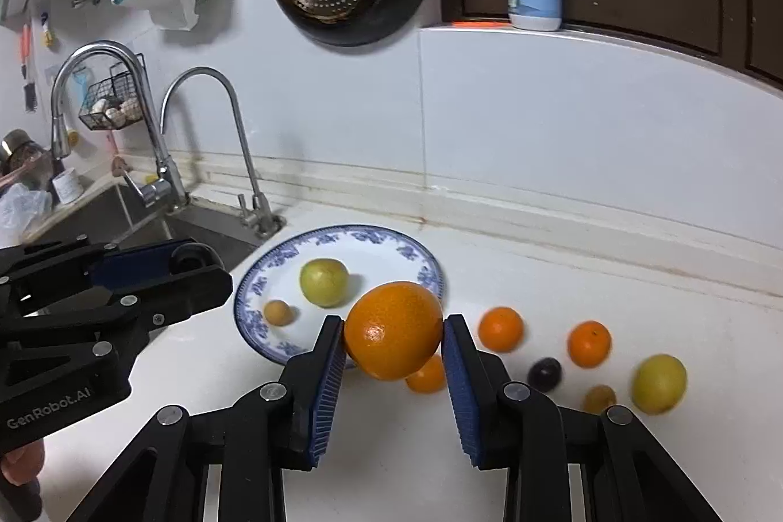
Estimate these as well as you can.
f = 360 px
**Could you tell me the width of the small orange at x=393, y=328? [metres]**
0.034 m

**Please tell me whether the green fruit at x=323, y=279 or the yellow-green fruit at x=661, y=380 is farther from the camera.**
the green fruit

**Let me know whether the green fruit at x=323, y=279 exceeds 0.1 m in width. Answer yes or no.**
no

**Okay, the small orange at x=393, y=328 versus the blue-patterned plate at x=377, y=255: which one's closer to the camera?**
the small orange

